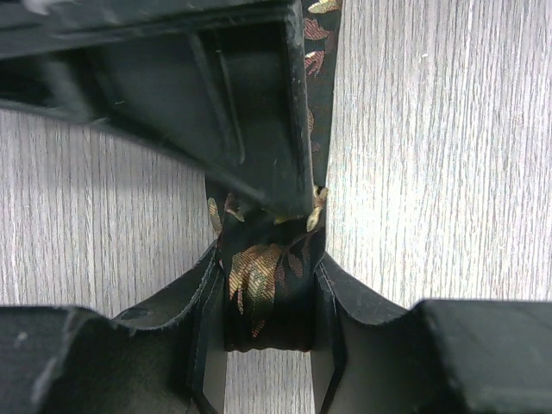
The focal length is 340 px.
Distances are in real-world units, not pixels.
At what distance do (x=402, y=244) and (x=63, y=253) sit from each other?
155 millimetres

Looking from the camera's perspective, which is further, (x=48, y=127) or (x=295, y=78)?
(x=48, y=127)

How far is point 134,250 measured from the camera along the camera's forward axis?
0.15m

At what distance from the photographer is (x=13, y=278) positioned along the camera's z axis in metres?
0.15

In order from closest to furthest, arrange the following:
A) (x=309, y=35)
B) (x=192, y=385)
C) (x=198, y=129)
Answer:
(x=192, y=385) < (x=198, y=129) < (x=309, y=35)

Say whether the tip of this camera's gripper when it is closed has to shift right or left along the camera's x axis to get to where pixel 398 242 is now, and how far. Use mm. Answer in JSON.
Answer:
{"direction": "right", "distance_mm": 59}

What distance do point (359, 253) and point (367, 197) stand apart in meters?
0.03

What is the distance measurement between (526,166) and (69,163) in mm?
205

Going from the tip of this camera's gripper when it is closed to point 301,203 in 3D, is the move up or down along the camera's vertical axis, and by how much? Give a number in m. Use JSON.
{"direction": "up", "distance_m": 0.020}

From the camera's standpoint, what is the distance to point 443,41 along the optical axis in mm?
146

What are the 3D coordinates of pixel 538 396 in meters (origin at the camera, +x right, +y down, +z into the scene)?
(0.023, 0.016, 0.029)

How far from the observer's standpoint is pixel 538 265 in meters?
0.15

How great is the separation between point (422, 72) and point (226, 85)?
102 millimetres

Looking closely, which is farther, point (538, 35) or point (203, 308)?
point (538, 35)

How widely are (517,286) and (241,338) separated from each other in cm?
13.0

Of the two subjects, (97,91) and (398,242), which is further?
(398,242)

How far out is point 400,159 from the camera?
15.0cm

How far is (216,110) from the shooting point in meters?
0.09

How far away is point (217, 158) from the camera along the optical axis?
102 mm

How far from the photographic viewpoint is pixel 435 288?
154 mm

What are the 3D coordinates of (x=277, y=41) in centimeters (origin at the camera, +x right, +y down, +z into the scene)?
(0.0, -3.8, 7.7)

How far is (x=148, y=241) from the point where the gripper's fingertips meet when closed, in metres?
0.06

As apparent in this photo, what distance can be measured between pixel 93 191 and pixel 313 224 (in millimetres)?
103

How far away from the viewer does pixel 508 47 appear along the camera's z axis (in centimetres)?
14.7

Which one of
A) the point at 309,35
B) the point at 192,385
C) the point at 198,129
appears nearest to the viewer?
the point at 192,385

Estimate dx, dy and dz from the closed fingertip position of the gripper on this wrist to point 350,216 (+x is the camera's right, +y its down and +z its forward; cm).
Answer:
(3.6, -1.5, 0.3)

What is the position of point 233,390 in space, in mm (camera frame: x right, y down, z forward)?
(-20, 85, 158)
